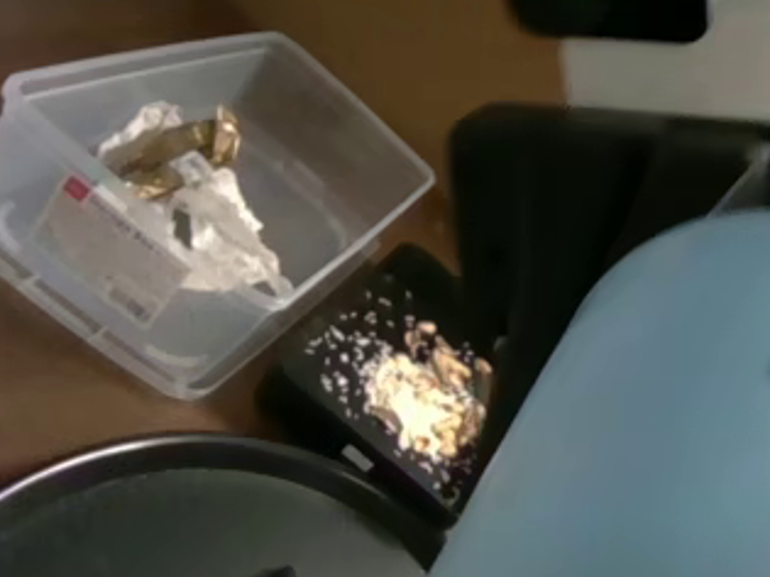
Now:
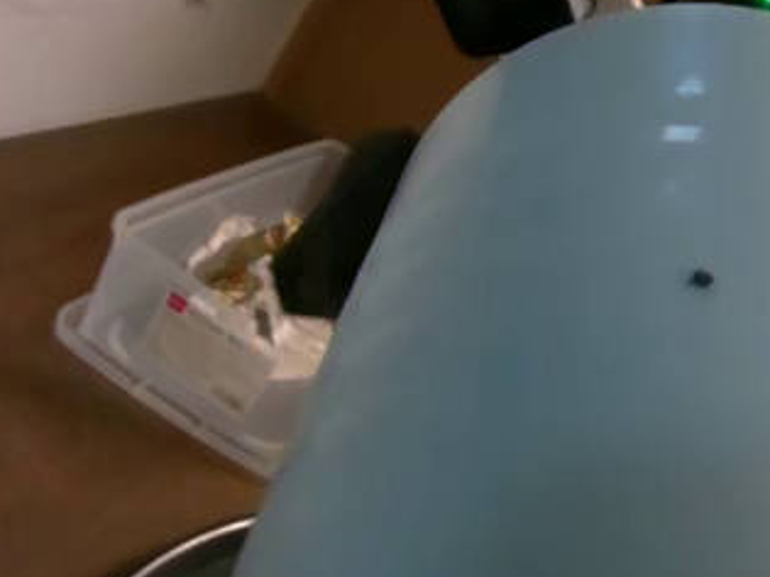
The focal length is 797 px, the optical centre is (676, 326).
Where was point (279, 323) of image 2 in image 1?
[201, 228]
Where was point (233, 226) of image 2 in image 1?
[156, 113]
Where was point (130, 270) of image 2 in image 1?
[23, 146]
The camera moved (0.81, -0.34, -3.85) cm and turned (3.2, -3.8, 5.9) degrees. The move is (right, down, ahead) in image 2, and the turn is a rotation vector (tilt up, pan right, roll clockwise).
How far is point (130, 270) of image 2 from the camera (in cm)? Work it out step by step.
Same point in image 1: (23, 146)
Lens distortion: too large to triangulate
Estimated depth ≈ 49.5 cm
